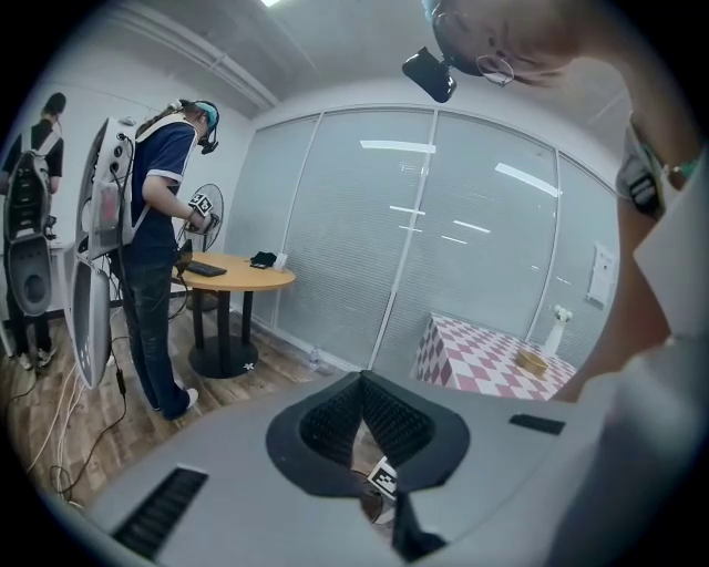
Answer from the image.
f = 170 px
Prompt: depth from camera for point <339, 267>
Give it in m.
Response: roughly 1.31 meters

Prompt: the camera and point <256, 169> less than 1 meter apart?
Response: no

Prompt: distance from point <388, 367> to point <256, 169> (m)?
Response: roughly 2.48 meters

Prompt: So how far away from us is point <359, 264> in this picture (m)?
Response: roughly 1.26 meters

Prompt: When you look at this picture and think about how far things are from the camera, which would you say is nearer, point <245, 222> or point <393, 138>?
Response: point <393, 138>

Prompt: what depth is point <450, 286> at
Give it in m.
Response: roughly 1.06 meters

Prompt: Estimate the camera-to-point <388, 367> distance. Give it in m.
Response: roughly 1.27 meters

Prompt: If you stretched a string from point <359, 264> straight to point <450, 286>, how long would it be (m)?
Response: roughly 0.67 meters

